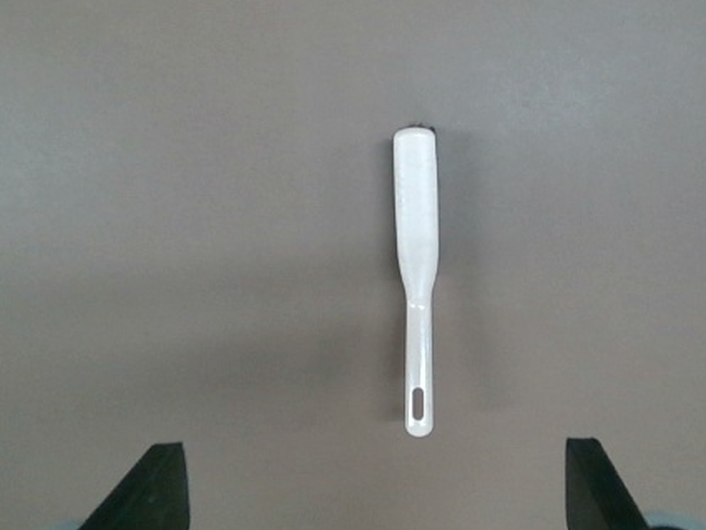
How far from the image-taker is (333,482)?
2.271 ft

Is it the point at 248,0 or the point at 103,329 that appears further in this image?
the point at 103,329

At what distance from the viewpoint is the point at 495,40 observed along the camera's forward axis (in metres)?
0.59

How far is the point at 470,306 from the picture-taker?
0.64 m

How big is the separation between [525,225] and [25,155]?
1.668 feet

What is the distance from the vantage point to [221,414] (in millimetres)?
696

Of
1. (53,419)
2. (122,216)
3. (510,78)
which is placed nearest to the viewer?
(510,78)

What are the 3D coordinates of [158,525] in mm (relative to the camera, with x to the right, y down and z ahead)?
(-40, 54, 142)

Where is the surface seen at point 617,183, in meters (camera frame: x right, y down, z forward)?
(0.256, -0.079, 0.597)

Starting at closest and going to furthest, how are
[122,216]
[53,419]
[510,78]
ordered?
[510,78] → [122,216] → [53,419]

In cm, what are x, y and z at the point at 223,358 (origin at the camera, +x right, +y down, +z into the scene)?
(-13.1, 9.4, 68.6)

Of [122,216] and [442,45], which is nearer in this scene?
[442,45]

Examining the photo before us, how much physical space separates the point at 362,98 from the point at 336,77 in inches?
1.31

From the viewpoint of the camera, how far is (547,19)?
0.58 meters

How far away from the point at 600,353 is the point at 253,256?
36.1 cm

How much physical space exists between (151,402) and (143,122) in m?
0.29

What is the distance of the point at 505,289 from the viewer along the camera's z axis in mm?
631

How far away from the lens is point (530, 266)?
2.047ft

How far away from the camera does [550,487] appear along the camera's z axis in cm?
65.9

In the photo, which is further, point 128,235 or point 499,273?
point 128,235

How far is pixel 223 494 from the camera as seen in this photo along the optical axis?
2.334ft

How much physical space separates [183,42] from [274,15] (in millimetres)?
95

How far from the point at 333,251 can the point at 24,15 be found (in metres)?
0.39
